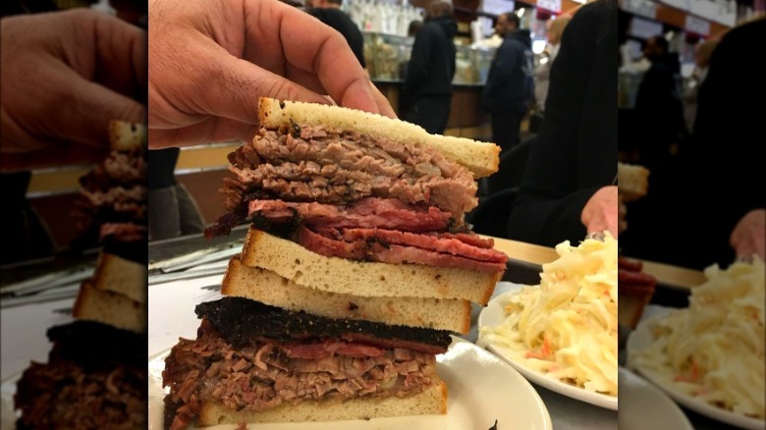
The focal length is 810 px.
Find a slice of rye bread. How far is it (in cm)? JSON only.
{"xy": [363, 273], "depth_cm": 39.0}
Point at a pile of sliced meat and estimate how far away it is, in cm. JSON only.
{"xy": [357, 199], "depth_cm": 37.9}
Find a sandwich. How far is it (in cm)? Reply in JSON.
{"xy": [337, 272], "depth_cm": 38.7}
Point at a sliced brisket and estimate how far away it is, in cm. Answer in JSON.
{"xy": [348, 170], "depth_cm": 37.4}
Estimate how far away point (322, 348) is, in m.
0.395
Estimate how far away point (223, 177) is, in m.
0.357
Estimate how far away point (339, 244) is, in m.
0.378
